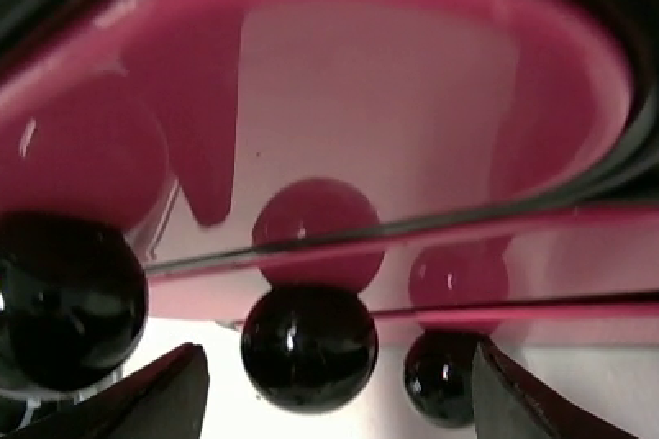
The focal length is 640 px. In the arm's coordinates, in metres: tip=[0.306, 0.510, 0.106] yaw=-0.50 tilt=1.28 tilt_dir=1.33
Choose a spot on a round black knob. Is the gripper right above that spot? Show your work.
Round black knob: at (43, 292)
Where the gripper would land: (338, 361)
Gap right in the picture ≈ 0.008 m, ignoring height (the point only appears left of the landing spot because of the viewpoint)
Gap up in the picture ≈ -0.002 m
Picture right, in the arm's axes = (cos(yaw), sin(yaw)) = (cos(-0.50), sin(-0.50)) = (0.878, -0.479)
Picture up, in the arm's axes = (-sin(yaw), cos(yaw)) = (0.479, 0.878)
Move = gap right × picture right + gap up × picture up = 0.008 × (0.878, -0.479) + (-0.002) × (0.479, 0.878) = (0.006, -0.006) m
New position = tip + move = (0.306, 0.510) + (0.006, -0.006) = (0.312, 0.504) m
Length of the move = √(0.006² + (-0.006)²) = 0.008 m
Lined up (within 0.02 m)? 0.008 < 0.02, so yes
